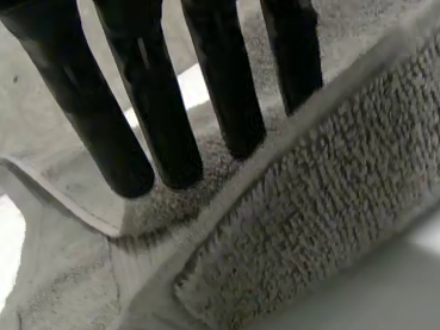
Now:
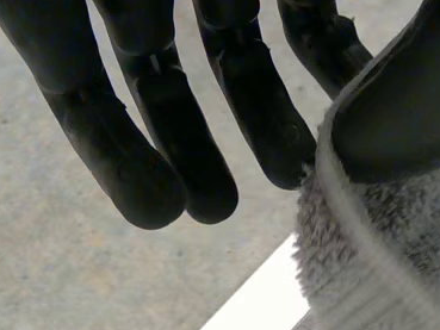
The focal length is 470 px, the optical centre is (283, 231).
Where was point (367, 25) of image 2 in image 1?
out of view
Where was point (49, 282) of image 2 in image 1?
out of view
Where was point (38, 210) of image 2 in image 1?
out of view
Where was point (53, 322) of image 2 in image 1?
out of view
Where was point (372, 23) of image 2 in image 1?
out of view
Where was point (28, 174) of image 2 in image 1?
out of view
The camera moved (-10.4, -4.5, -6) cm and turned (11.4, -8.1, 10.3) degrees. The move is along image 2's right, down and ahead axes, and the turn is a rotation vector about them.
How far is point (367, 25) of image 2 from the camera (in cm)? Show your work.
Same point in image 1: out of view, so can't triangulate
Depth by eye ≈ 76.1 cm
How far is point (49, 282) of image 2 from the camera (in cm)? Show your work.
Same point in image 1: out of view, so can't triangulate
Depth by eye ≈ 60.9 cm
